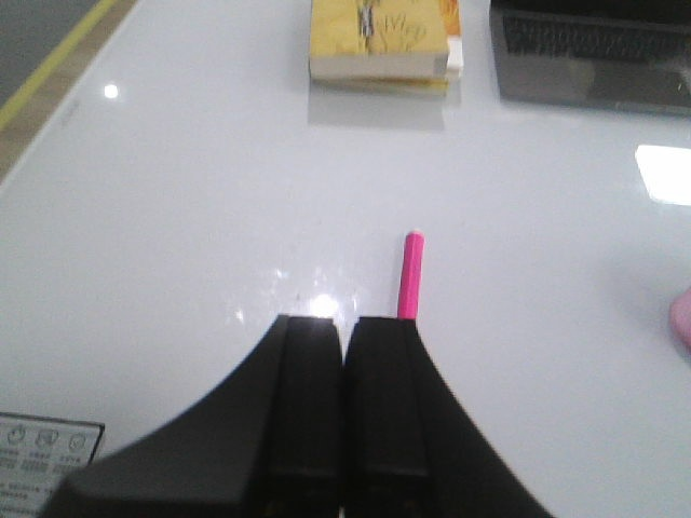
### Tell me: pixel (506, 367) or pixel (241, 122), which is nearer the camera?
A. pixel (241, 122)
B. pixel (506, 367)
B.

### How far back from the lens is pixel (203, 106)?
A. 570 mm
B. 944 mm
A.

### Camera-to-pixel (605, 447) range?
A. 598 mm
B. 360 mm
B.

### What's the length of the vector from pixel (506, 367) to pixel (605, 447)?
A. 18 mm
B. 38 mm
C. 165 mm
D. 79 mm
D.

